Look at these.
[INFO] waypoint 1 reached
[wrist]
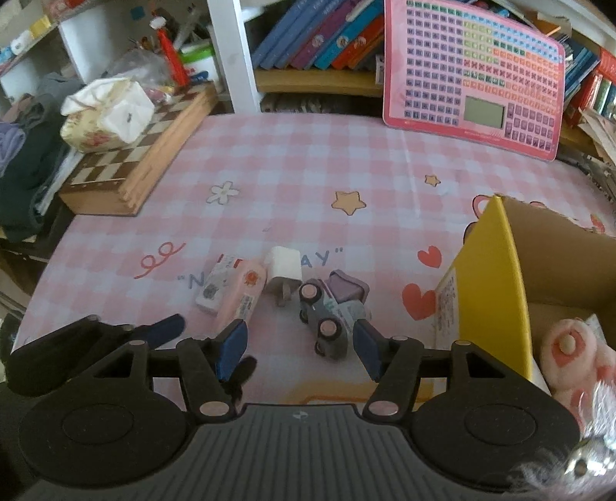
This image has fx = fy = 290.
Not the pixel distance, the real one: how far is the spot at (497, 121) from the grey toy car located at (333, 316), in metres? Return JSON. {"answer_m": 0.390}
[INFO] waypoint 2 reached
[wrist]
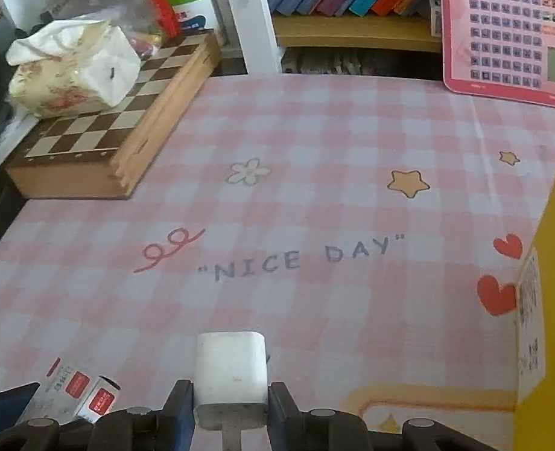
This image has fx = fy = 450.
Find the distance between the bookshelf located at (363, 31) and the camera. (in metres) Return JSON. {"answer_m": 0.506}
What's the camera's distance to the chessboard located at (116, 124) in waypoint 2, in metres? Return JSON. {"answer_m": 0.414}
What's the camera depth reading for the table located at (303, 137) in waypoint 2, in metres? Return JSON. {"answer_m": 0.432}
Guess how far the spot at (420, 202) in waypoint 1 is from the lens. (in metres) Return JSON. {"answer_m": 0.285}
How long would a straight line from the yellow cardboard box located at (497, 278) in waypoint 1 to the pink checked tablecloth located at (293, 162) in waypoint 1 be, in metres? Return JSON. {"answer_m": 0.270}
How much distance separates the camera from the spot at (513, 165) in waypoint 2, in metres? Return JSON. {"answer_m": 0.372}
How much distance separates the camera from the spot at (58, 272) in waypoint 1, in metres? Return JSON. {"answer_m": 0.277}
